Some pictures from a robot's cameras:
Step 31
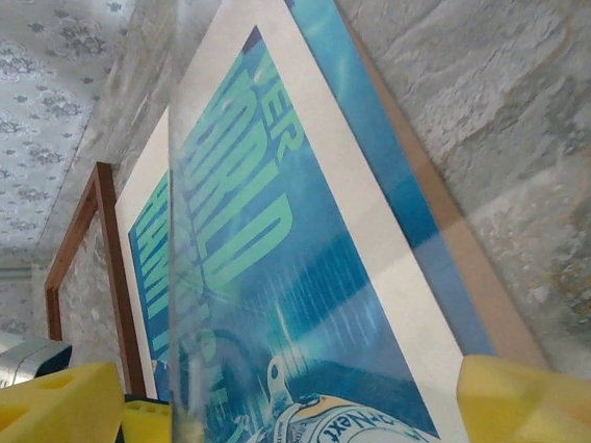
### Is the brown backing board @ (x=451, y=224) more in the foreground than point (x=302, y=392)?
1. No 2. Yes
2

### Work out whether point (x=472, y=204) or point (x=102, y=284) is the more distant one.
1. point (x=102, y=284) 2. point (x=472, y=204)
1

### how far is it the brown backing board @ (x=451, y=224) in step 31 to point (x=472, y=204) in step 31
1.1 centimeters

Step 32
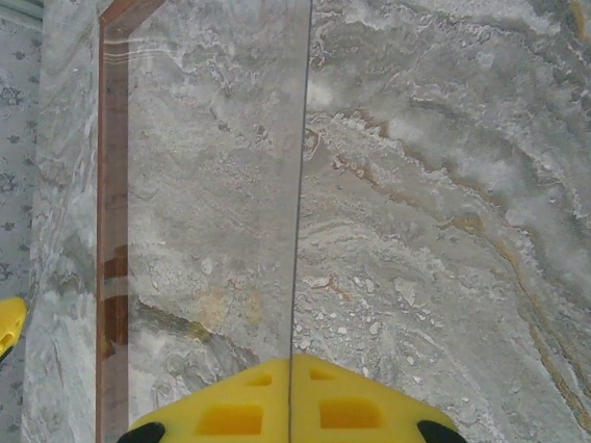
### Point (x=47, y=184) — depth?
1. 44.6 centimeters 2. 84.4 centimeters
1

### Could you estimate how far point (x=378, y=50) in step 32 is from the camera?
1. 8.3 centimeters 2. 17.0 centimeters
2

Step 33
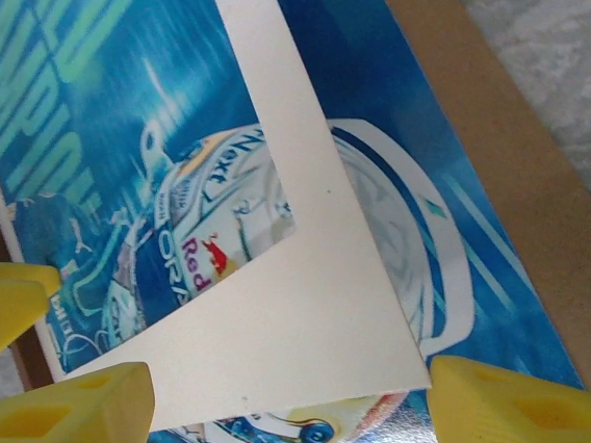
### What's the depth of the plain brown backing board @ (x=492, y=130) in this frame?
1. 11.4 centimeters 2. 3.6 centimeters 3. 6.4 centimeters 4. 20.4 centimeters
1

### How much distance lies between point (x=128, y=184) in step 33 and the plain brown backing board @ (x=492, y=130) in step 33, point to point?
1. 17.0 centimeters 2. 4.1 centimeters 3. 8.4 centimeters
1

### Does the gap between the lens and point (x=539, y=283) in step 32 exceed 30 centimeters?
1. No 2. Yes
1

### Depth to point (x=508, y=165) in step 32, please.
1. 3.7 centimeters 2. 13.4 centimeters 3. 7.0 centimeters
2

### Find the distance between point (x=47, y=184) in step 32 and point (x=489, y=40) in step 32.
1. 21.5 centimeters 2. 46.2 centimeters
2

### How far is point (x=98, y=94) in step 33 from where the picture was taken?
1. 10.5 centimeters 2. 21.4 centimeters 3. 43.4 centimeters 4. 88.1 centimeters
2

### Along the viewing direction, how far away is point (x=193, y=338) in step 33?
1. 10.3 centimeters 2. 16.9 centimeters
2

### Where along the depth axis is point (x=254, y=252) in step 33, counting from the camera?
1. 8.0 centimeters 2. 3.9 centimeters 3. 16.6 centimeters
3

